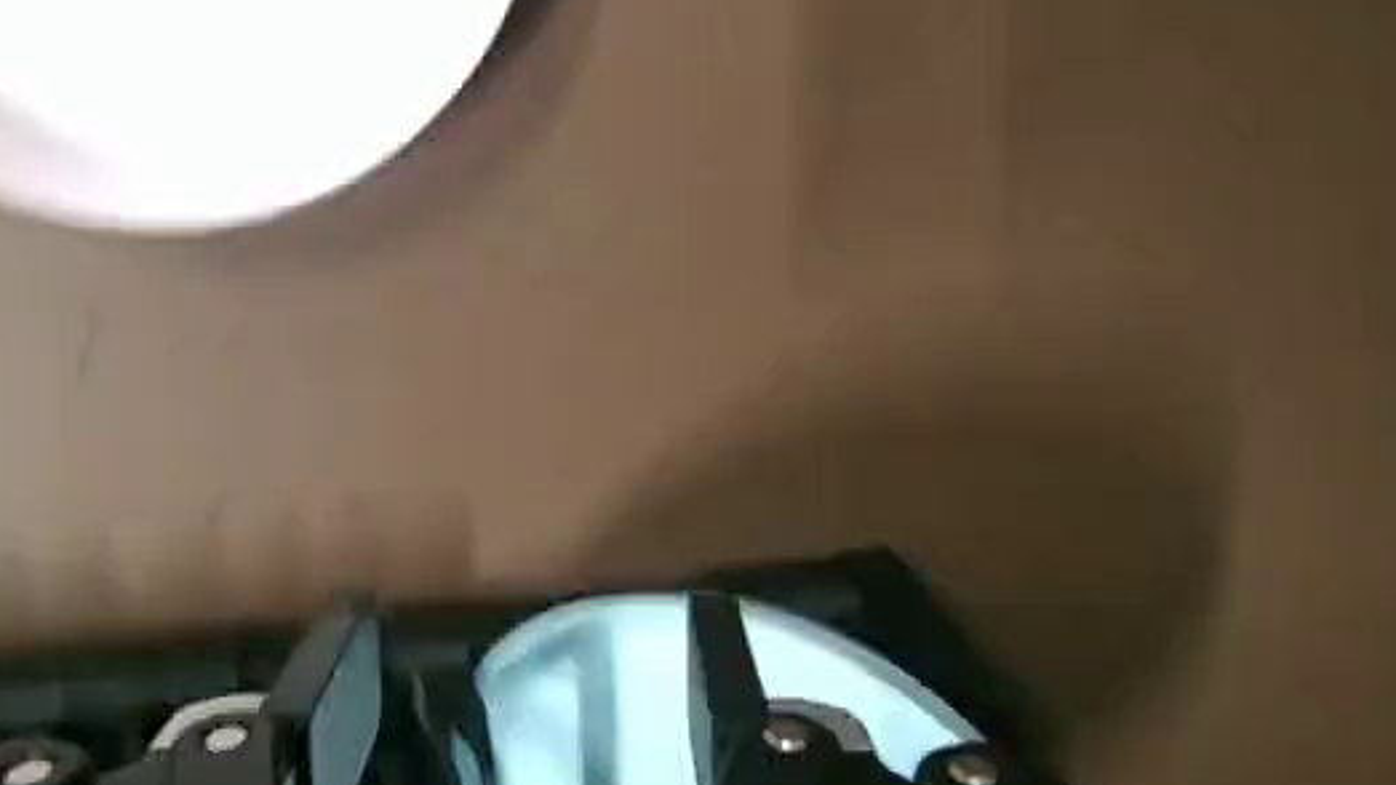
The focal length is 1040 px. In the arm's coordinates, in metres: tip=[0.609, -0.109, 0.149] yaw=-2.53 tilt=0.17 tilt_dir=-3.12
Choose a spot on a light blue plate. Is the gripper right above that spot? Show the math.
Light blue plate: pixel (655, 684)
Spot straight below the gripper: (493, 363)
Gap right in the image ≈ 0.040 m
Gap up in the image ≈ -0.084 m
Image right, in the arm's axes = (cos(yaw), sin(yaw)) = (cos(-2.53), sin(-2.53)) = (-0.819, -0.574)
Image up, in the arm's axes = (-sin(yaw), cos(yaw)) = (0.574, -0.819)
Move = gap right · image right + gap up · image up = 0.040 · (-0.819, -0.574) + (-0.084) · (0.574, -0.819) = (-0.081, 0.046) m
Target = tip + move = (0.609, -0.109) + (-0.081, 0.046) = (0.528, -0.063) m
Distance to move = √((-0.081)² + 0.046²) = 0.093 m
Lined up (within 0.02 m)? 0.093 ≥ 0.02, so no
